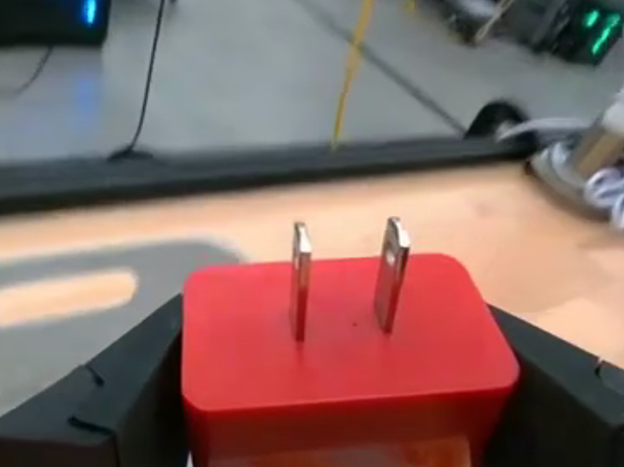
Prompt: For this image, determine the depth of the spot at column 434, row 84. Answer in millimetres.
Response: 3186 mm

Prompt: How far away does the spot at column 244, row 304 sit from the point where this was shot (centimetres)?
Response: 8.6 cm

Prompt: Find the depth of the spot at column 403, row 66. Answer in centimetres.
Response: 325.9 cm

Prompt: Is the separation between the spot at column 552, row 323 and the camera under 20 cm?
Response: No

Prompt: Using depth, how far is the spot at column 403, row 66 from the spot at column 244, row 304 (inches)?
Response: 132.5 in

